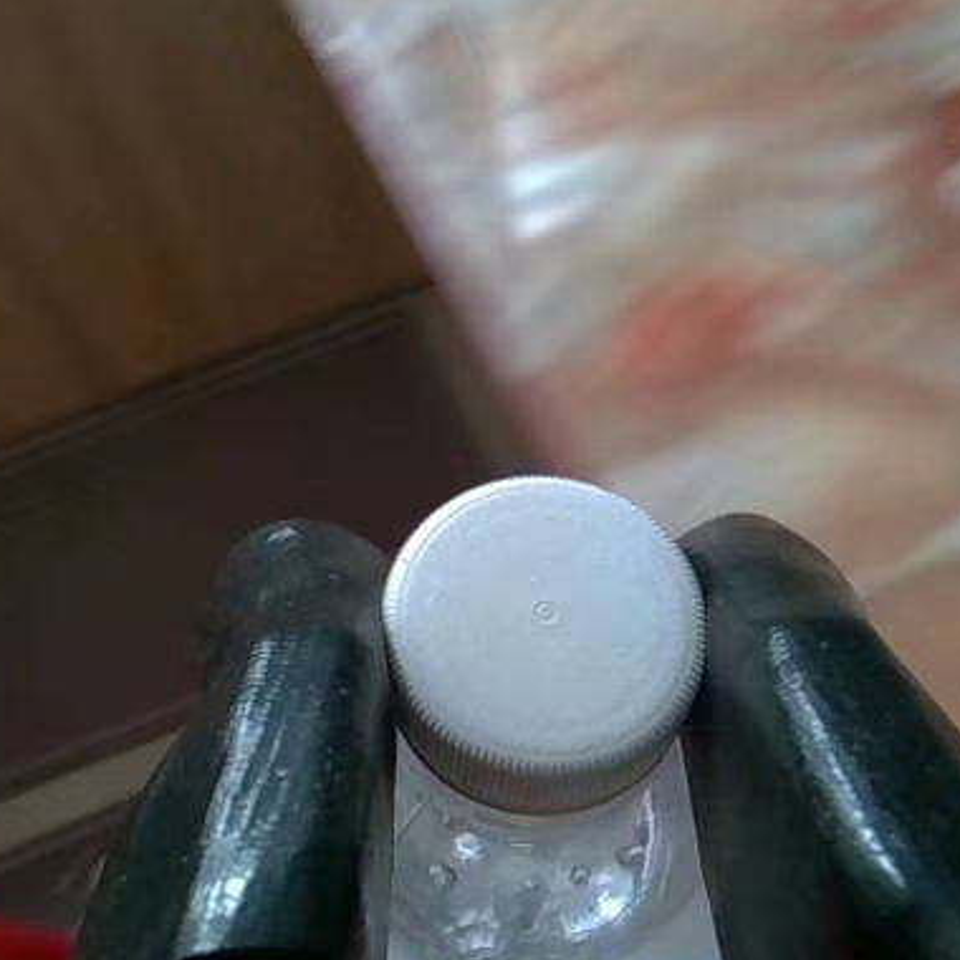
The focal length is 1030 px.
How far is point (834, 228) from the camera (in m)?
0.277
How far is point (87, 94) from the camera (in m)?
0.966
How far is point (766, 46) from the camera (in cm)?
33.3
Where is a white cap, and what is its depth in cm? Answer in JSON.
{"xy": [541, 607], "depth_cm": 8.5}
